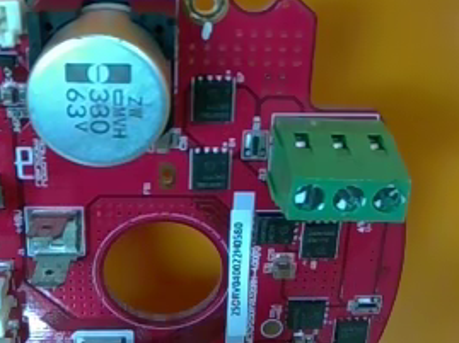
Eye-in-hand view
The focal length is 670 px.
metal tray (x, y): not in this picture
